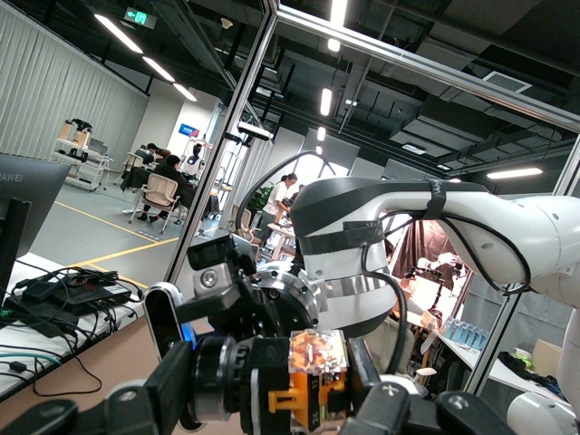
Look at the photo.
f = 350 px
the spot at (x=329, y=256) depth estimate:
0.399 m
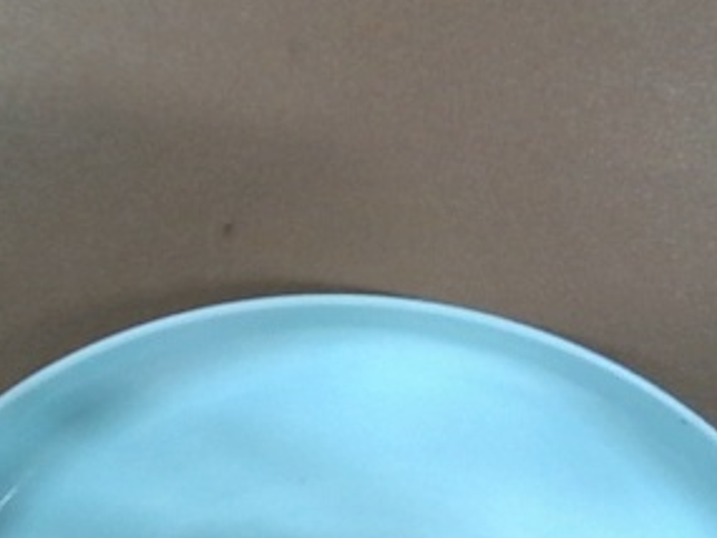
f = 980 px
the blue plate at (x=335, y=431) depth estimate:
0.173 m
